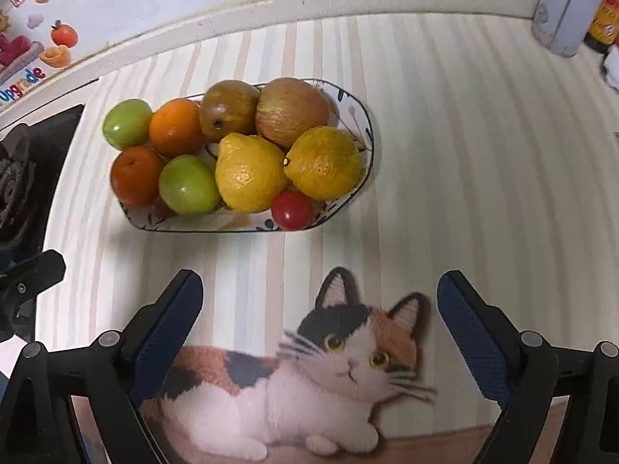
If a sheet were pulled sideways across the picture so it covered the green fruit near (187, 186) before the red tomato near (291, 209), which side would it come from, right or left? Left
Which side edge of the image is the green fruit near (187, 186) not nearer to than the red tomato near (291, 209), left or right? Right
